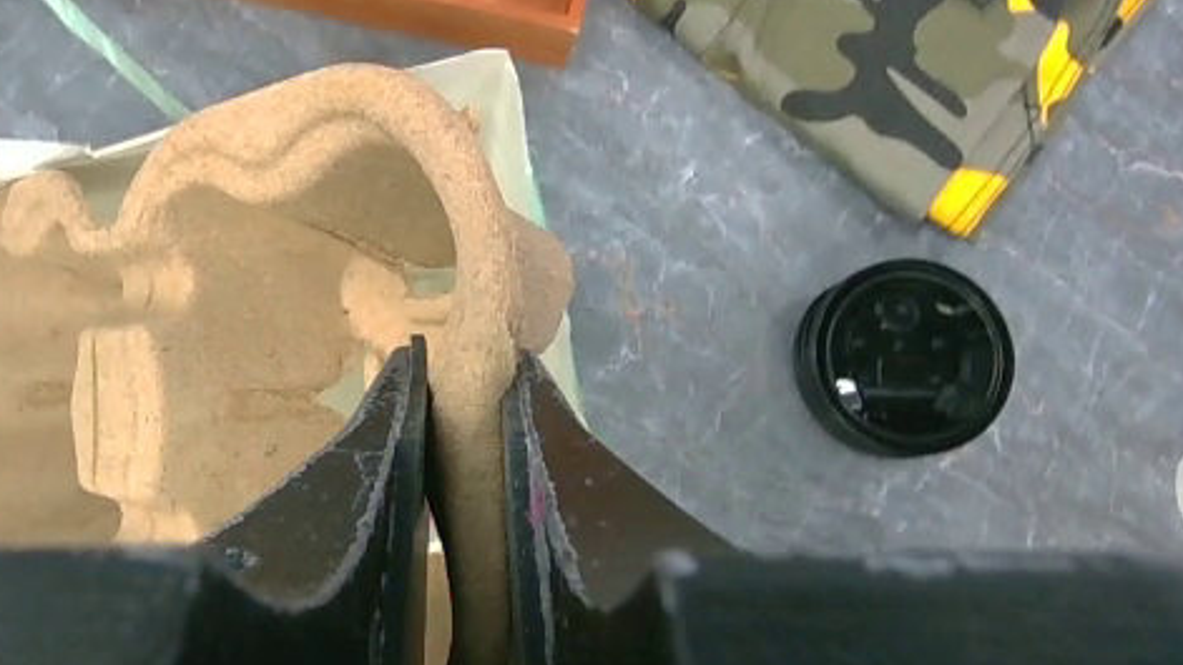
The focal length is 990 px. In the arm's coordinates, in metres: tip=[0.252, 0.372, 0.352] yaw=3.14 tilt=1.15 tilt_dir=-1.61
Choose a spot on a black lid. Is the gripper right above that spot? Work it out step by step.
Black lid: pixel (905, 355)
Where the gripper would land: (467, 369)
Gap right in the image ≈ 0.225 m
Gap up in the image ≈ 0.050 m
Image right, in the arm's axes = (cos(yaw), sin(yaw)) = (cos(3.14), sin(3.14)) = (-1.000, 0.002)
Image up, in the arm's axes = (-sin(yaw), cos(yaw)) = (-0.002, -1.000)
Move = gap right × image right + gap up × image up = 0.225 × (-1.000, 0.002) + 0.050 × (-0.002, -1.000) = (-0.225, -0.050) m
New position = tip + move = (0.252, 0.372) + (-0.225, -0.050) = (0.027, 0.322) m
Length of the move = √((-0.225)² + (-0.050)²) = 0.230 m
Lined up (within 0.02 m)? 0.230 ≥ 0.02, so no
